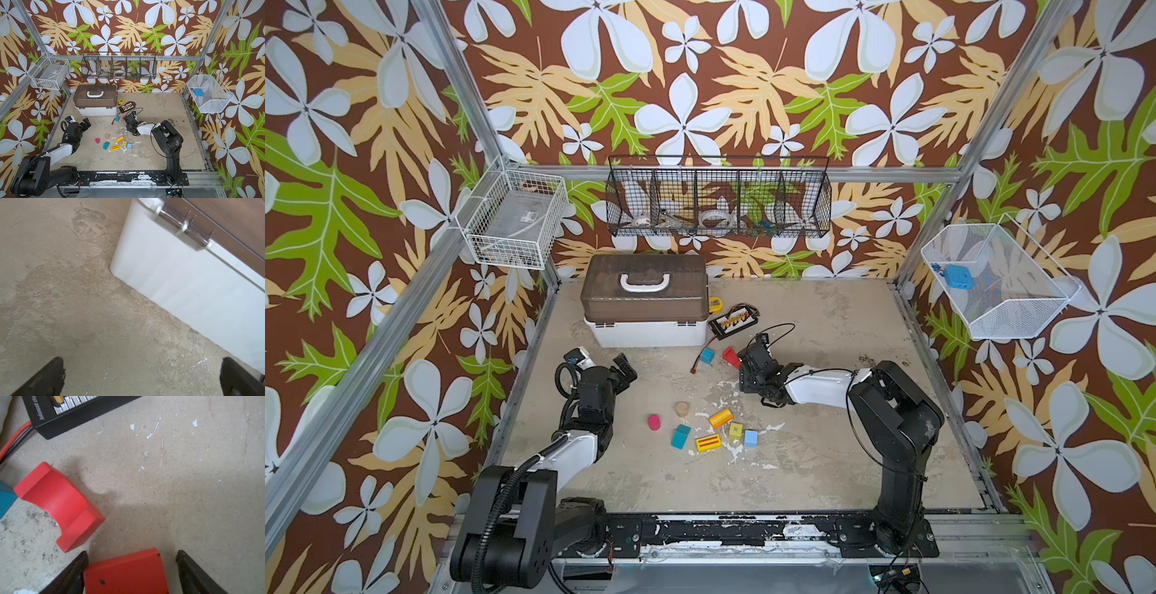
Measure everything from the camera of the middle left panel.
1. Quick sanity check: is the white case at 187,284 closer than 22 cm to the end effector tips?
Yes
